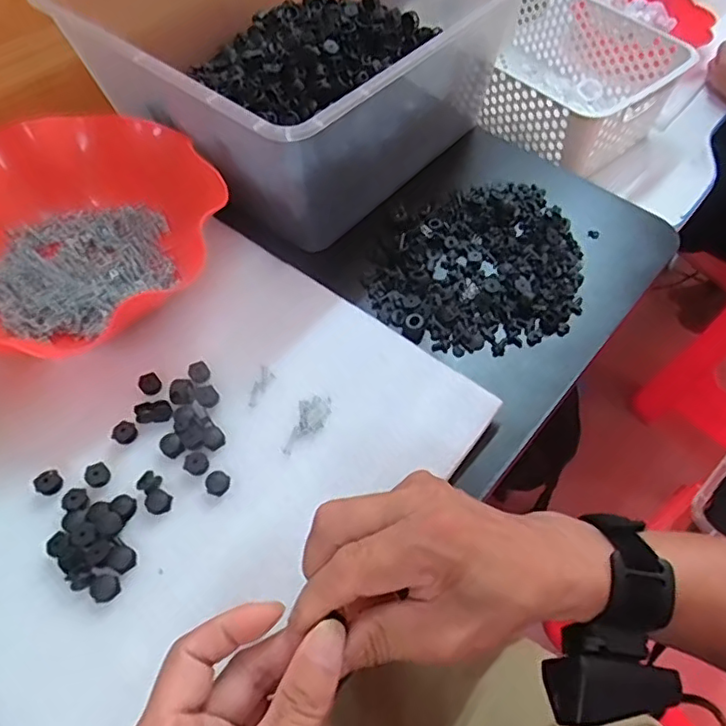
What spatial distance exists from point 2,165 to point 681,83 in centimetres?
74.7

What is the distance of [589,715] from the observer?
291mm

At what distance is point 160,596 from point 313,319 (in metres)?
0.20

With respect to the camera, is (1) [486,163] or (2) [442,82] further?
(2) [442,82]

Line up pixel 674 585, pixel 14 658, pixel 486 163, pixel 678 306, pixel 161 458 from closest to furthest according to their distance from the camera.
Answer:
1. pixel 674 585
2. pixel 14 658
3. pixel 161 458
4. pixel 486 163
5. pixel 678 306

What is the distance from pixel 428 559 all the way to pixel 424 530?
0.039 feet

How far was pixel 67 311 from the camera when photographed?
0.44 metres

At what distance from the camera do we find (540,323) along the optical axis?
0.44 m

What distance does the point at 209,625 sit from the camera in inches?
10.96

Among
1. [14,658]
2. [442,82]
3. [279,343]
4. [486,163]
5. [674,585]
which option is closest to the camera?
[674,585]

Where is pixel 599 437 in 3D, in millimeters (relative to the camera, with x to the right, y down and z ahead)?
(512, 161, 1238)

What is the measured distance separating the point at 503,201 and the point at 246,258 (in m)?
0.22

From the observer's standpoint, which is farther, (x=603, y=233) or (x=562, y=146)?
(x=562, y=146)

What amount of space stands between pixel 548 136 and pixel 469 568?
52.2cm

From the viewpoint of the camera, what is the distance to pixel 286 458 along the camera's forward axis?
38.5 cm

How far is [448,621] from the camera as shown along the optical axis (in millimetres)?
269

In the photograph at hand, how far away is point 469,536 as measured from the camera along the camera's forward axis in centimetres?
26.0

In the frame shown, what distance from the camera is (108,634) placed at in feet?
1.11

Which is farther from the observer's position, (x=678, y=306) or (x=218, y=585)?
(x=678, y=306)

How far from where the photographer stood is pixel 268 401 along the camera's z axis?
0.41 metres

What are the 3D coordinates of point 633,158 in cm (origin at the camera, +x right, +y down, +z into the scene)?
(33.9, -25.6, 68.6)

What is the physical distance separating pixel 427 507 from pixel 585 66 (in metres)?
0.70

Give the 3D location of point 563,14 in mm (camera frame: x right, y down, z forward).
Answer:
(259, -452, 703)
